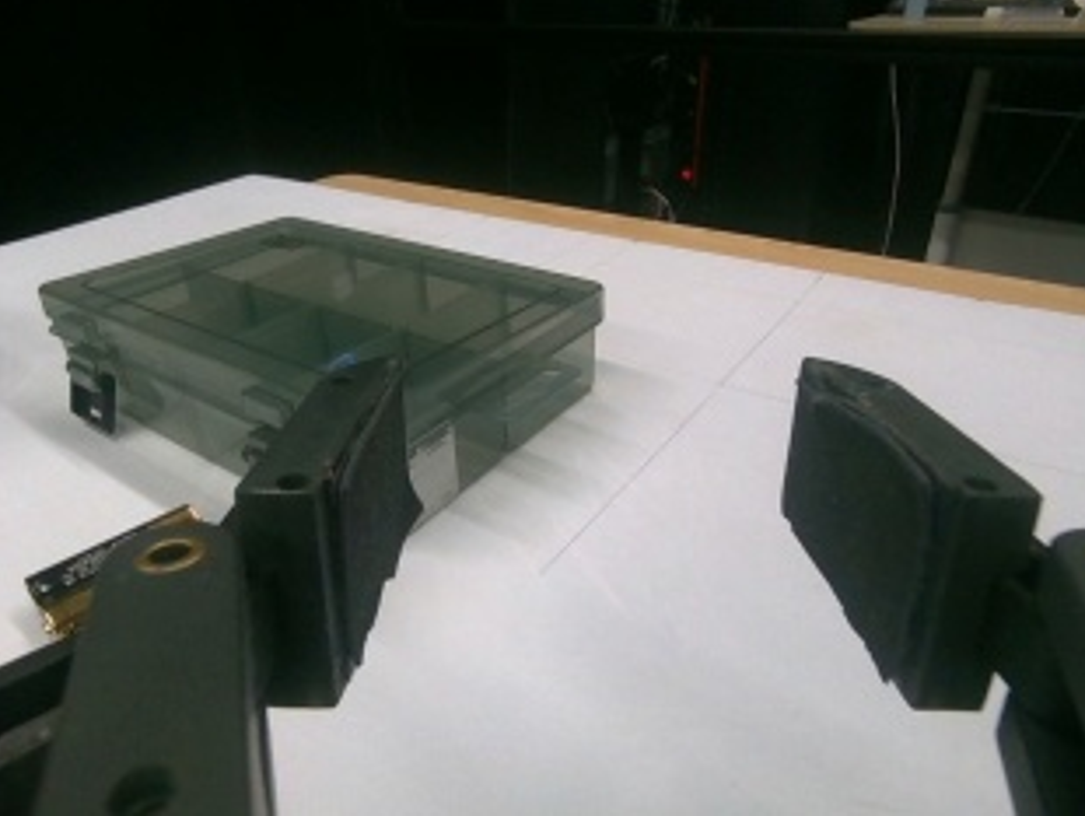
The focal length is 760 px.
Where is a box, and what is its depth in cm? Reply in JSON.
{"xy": [190, 344], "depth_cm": 26.1}
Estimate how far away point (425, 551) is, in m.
0.240
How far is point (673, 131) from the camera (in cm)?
200.0
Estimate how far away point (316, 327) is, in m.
0.312
